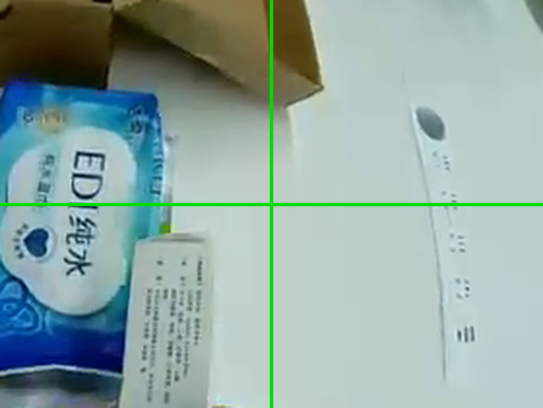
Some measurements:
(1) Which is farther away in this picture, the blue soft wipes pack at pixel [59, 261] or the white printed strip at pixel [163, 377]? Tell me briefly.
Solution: The blue soft wipes pack is the farther one.
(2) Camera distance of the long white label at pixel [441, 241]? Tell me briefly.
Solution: Around 0.357 m.
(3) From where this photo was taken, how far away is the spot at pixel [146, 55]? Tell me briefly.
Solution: About 0.308 m.
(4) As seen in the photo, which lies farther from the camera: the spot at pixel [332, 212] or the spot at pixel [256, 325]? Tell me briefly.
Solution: Farther: the spot at pixel [332, 212]
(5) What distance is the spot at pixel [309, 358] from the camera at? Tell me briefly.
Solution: The spot at pixel [309, 358] sits about 0.268 m away.
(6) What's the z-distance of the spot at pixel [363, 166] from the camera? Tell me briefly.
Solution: I'd say 0.349 m.
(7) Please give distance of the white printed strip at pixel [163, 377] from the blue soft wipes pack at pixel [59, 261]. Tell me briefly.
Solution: Estimated: 0.119 m.
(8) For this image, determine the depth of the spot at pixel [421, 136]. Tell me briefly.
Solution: The depth is 0.398 m.
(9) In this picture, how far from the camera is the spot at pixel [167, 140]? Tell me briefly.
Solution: Estimated at 0.286 m.
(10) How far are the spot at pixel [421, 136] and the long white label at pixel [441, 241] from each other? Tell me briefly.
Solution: Approximately 0.108 m.
